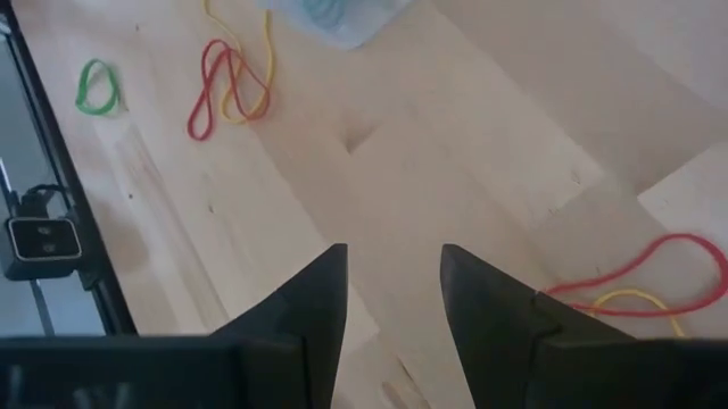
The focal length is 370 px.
Operator: If the gripper moved sideways into the yellow strip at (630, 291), which side of the gripper, right or left, would lead into the contact, as the camera sees it?
Robot: right
Operator: If both were identical tools, which would look smaller to this wrist camera, the yellow strip or the small black clip-like block at (41, 251)?
Robot: the small black clip-like block
Operator: Suppose a robot drags the small black clip-like block at (41, 251) a little to the left. Relative to the image, is that toward the centre or away from the centre?
Robot: away from the centre
Operator: Is a left pan the correct fix for the yellow strip being off-centre?
Robot: no
Operator: With focus locked on the yellow strip, does the small black clip-like block at (41, 251) sit behind the focus or in front of the focus?
Robot: behind the focus
Operator: Suppose a grasp at the current spot misses the small black clip-like block at (41, 251). Seen from the camera, which side of the empty grasp is the small black clip-like block at (41, 251) on, left or right?
Robot: left
